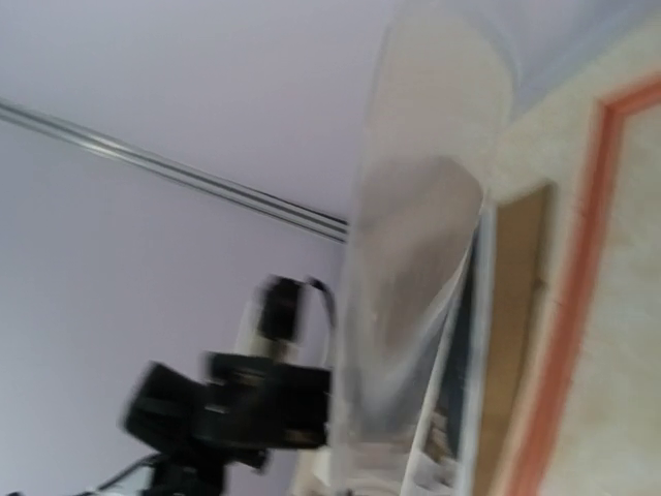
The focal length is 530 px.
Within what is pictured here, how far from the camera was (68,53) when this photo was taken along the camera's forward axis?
715 mm

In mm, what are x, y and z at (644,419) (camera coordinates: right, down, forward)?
(193, 103, 281)

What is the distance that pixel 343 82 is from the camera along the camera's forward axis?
650 mm

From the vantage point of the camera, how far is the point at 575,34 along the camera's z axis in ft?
1.561

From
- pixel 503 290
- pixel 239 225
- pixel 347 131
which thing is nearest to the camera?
pixel 503 290

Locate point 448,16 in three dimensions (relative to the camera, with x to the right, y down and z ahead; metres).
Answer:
(0.128, -0.241, 0.513)

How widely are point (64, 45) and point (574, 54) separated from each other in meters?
0.679

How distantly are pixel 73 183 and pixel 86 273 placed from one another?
17.5 centimetres

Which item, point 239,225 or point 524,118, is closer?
point 524,118

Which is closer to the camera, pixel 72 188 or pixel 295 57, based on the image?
pixel 295 57

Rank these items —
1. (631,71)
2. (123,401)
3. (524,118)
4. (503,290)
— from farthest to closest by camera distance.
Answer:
(123,401) → (524,118) → (503,290) → (631,71)

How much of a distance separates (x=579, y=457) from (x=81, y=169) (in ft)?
3.044

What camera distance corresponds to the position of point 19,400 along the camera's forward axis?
786 millimetres

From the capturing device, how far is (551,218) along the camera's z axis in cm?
44.2

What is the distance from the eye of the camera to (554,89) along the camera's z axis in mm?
510

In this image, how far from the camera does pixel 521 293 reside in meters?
0.445

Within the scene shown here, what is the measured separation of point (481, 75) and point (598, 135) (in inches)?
7.41

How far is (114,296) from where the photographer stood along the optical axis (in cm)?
89.1

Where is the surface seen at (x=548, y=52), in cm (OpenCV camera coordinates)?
(23.4, -20.6, 50.9)

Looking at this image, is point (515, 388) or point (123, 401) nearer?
point (515, 388)

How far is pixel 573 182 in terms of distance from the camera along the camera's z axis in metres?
0.429

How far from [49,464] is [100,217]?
441mm

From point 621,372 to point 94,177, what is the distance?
0.914m
